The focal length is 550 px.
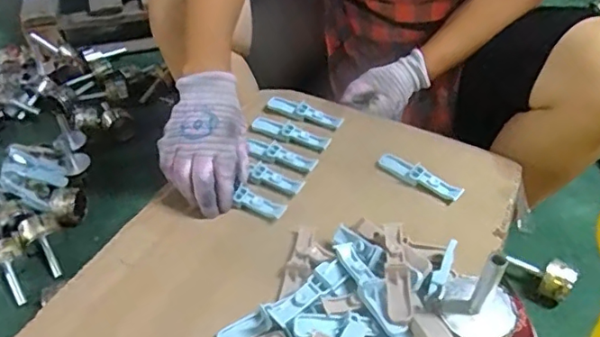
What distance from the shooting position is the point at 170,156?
0.554 meters

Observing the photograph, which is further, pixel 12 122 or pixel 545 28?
pixel 12 122

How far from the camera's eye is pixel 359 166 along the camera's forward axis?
2.088ft

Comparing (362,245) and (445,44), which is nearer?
(362,245)

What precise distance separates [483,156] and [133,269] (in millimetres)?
404

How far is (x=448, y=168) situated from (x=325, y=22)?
0.366m

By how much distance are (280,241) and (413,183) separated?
6.59 inches

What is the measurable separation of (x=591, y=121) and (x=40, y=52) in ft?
3.755

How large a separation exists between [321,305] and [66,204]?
2.108ft

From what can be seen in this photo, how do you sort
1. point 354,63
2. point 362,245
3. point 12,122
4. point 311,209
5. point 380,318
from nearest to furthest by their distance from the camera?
point 380,318 < point 362,245 < point 311,209 < point 354,63 < point 12,122

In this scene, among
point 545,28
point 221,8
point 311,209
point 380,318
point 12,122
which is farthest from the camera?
point 12,122

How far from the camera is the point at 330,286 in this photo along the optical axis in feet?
1.565

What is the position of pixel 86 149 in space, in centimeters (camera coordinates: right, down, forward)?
(-42.6, -3.9, 110.6)

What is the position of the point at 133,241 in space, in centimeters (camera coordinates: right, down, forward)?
(-16.5, 7.3, 54.9)

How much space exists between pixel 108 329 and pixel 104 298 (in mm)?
36

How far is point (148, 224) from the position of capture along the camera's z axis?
22.25 inches

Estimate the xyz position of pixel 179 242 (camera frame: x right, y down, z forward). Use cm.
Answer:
(-12.0, 7.4, 55.1)

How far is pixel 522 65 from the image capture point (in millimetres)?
766

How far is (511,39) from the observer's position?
29.52 inches

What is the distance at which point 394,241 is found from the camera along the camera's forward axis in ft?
1.646

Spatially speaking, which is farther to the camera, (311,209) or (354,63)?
(354,63)

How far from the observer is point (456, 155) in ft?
2.133

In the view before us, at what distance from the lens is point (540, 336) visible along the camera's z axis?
2.763 feet
